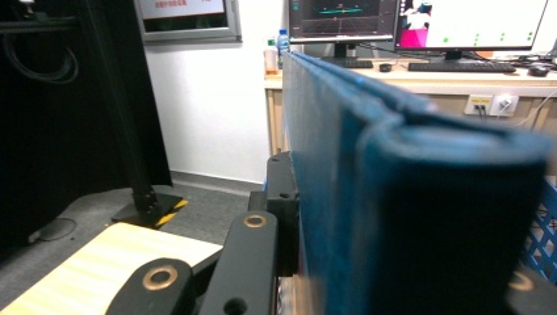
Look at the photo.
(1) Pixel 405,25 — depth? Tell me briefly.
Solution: In this image, the depth of pixel 405,25 is roughly 1.51 m.
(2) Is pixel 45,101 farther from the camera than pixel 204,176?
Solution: Nope.
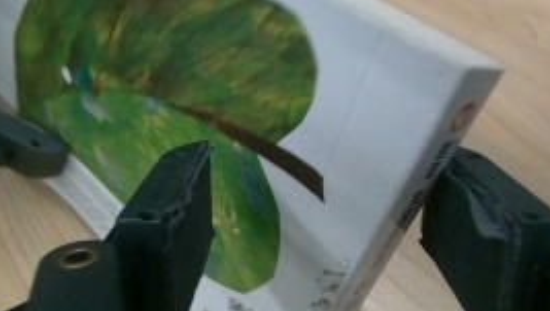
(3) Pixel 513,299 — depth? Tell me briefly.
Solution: In this image, the depth of pixel 513,299 is roughly 0.07 m.
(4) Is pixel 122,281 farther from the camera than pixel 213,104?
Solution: Nope.
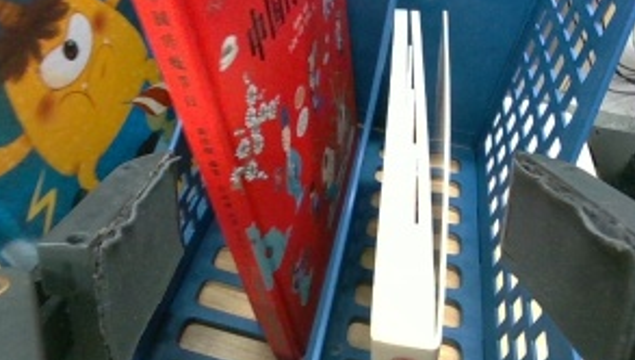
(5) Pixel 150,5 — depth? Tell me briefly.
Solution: In this image, the depth of pixel 150,5 is roughly 0.10 m.
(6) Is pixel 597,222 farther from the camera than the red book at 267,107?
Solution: Nope.
